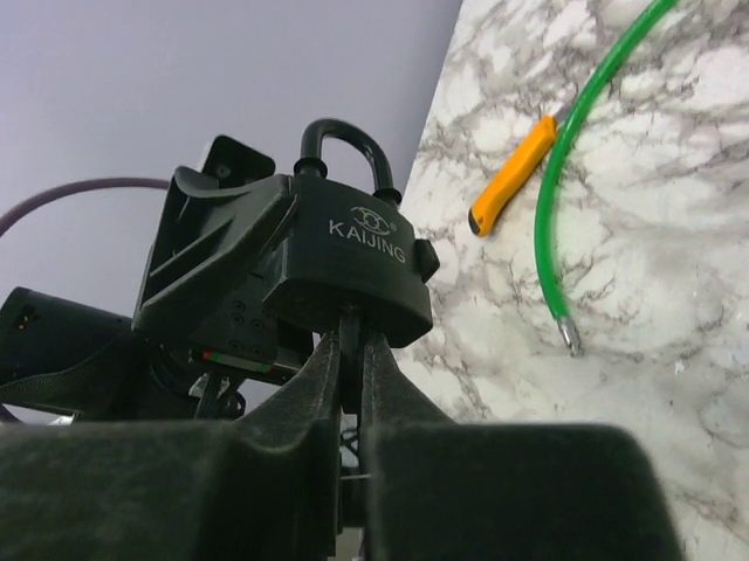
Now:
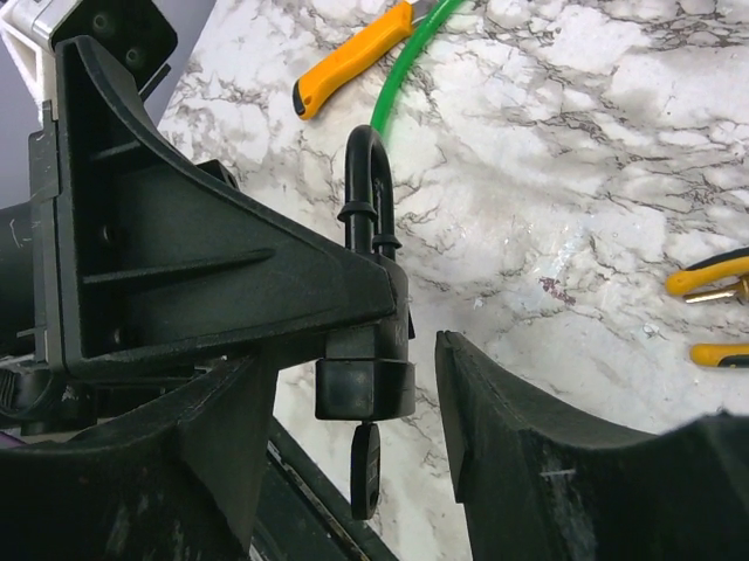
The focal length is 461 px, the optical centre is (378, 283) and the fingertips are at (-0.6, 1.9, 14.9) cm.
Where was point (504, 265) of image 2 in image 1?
[700, 319]
